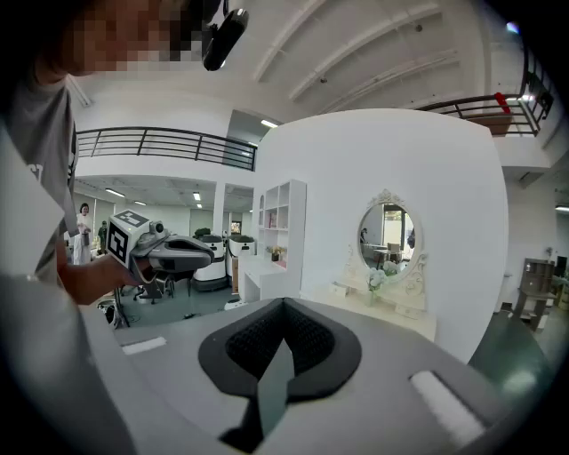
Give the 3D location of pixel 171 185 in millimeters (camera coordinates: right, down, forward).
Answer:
(-3519, -1377, 3356)

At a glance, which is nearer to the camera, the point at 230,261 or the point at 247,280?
the point at 247,280

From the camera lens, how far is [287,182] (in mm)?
1763

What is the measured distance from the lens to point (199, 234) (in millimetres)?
2434

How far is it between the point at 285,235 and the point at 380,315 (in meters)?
1.565

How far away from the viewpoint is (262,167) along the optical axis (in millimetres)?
3219

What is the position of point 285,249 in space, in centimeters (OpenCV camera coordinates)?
(2.5, 30.0, 200.6)

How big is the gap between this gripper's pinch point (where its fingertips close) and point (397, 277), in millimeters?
1157

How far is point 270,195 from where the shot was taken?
2.210m

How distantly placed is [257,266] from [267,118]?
4.946 meters

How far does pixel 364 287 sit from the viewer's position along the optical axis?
0.983m

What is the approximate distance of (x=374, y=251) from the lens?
3.310 ft

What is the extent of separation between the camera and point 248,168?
3871 mm

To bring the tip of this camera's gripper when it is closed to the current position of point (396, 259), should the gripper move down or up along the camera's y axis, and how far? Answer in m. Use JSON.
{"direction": "down", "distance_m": 0.176}

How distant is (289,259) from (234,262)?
4.285 ft

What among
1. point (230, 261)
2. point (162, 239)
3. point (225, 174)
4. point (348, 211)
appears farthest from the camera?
point (225, 174)

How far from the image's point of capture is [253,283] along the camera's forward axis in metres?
2.060

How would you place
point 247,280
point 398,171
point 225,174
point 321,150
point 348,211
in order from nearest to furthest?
point 398,171, point 348,211, point 321,150, point 247,280, point 225,174

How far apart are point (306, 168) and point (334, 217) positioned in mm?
877

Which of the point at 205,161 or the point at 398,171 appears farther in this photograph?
the point at 205,161

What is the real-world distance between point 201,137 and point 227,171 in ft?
4.421

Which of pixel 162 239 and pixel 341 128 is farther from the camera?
pixel 341 128

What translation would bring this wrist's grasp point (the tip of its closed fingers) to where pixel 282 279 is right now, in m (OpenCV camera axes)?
(-0.017, 0.594, 1.566)

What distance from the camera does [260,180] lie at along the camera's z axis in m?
3.295

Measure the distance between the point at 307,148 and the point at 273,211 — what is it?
1.092 meters

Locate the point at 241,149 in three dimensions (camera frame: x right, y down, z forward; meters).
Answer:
(-1.318, -2.460, 3.694)

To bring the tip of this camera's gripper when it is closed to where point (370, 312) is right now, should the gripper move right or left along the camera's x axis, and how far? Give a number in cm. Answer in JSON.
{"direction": "right", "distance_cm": 61.4}
